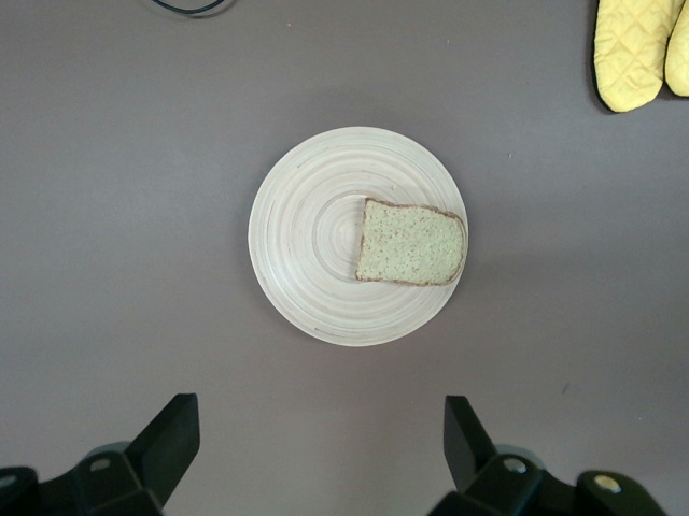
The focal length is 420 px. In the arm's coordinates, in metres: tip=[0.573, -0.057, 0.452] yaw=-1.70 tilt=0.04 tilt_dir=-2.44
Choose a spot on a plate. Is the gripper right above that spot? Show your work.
Plate: at (307, 230)
Spot straight below the gripper: (332, 272)
Gap right in the picture ~ -0.034 m
Gap up in the picture ~ 0.060 m
Picture right, in the arm's axes = (cos(yaw), sin(yaw)) = (cos(-1.70), sin(-1.70)) = (-0.129, -0.992)
Picture up, in the arm's axes = (-sin(yaw), cos(yaw)) = (0.992, -0.129)
Move = gap right * picture right + gap up * picture up = -0.034 * (-0.129, -0.992) + 0.060 * (0.992, -0.129) = (0.064, 0.026) m
Goal = tip + move = (0.573, -0.057) + (0.064, 0.026) = (0.637, -0.031) m
Distance to move = sqrt(0.064**2 + 0.026**2) = 0.069 m
Lined up (within 0.02 m)? 0.069 >= 0.02, so no
